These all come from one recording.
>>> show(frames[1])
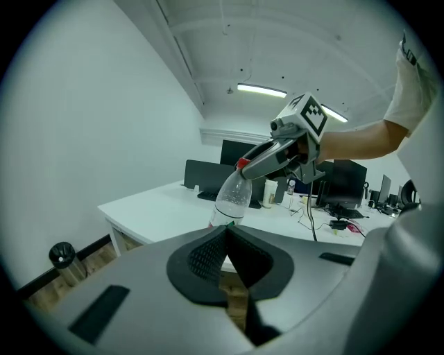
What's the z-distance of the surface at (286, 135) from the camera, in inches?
6.4 inches.
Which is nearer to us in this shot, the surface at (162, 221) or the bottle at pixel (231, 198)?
The bottle at pixel (231, 198).
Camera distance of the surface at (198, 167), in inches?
32.8 inches.
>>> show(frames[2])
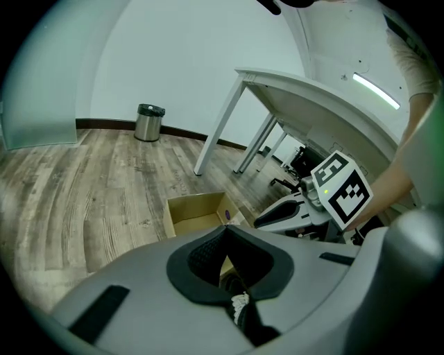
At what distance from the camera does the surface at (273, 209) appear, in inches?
7.7 inches.
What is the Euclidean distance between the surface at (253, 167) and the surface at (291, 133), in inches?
32.6 inches.
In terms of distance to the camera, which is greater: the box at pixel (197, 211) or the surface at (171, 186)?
The surface at (171, 186).
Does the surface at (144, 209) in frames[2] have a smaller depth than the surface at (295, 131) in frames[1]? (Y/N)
N.
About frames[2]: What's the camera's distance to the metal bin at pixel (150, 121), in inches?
27.5 inches.
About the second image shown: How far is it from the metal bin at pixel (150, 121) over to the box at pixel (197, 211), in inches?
32.0 inches.
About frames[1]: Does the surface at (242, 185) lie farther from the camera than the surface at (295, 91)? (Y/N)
N.
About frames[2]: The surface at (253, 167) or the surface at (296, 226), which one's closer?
The surface at (296, 226).
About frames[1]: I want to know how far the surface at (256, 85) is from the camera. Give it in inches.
75.4 inches.
